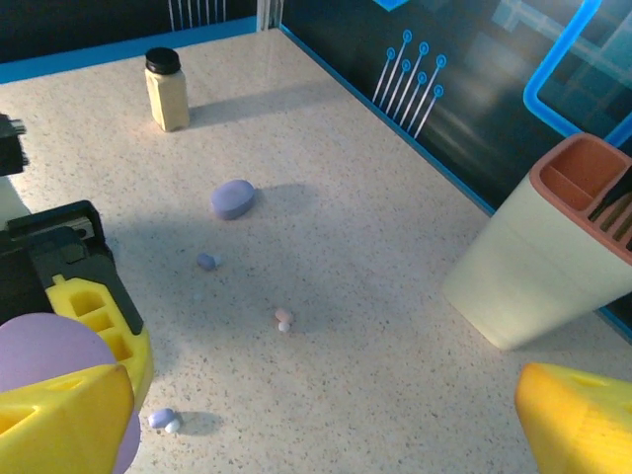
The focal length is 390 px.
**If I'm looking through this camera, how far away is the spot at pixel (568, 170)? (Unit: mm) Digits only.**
395

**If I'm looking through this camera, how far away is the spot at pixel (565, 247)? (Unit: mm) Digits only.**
328

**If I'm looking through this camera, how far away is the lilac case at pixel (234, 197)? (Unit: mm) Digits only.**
486

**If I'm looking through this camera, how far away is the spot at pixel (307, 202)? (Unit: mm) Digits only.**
536

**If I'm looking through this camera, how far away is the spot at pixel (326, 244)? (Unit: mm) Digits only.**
502

